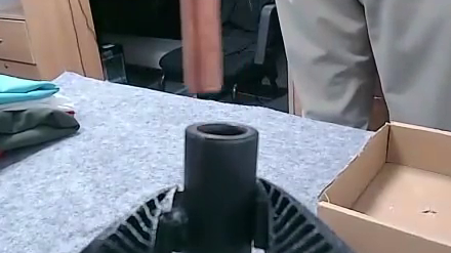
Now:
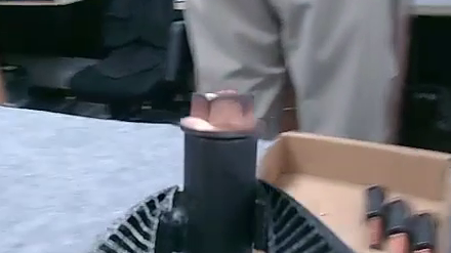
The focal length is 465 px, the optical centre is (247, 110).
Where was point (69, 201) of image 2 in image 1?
[173, 175]
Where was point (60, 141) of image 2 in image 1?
[164, 117]
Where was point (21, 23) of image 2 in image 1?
[120, 4]
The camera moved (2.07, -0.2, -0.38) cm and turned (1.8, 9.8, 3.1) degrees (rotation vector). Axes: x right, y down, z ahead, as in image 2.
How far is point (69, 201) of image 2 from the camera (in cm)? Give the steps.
Match in image 1: (173, 175)
Lens distortion: small
With the camera's turn undone = (173, 175) rotated by (-1.8, -9.8, -3.1) degrees = (92, 199)
Shift in x = 92 - 69 = 23 px
Pixels from centre = 92 - 247 = -155 px
Depth = (focal length * move right - pixels from centre * move ahead) / shift = (465 * 2.07 - (-155) * (-0.38)) / 23 = (962.55 - 58.9) / 23 = 903.65 / 23 = 39.3 cm
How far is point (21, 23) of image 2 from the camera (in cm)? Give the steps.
Match in image 1: (120, 4)
Lens distortion: small
With the camera's turn undone = (120, 4) rotated by (-1.8, -9.8, -3.1) degrees = (25, 22)
Shift in x = 25 - 21 = 4 px, too small to triangulate
Depth ≈ 221.9 cm
